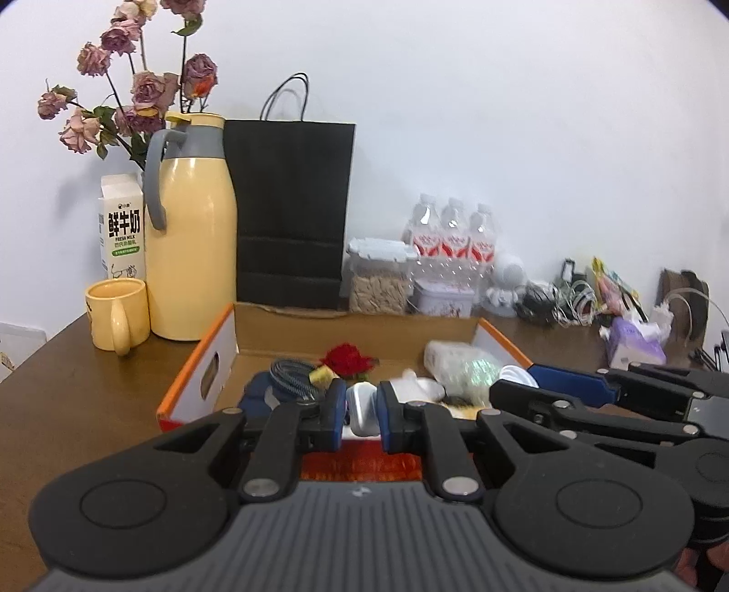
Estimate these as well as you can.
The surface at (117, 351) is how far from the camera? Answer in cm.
33.4

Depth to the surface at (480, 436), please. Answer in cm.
8.8

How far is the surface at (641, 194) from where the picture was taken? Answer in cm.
70.2

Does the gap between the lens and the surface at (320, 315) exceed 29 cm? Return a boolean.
True

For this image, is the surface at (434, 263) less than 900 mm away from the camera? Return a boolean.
True

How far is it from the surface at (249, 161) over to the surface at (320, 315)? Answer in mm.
297

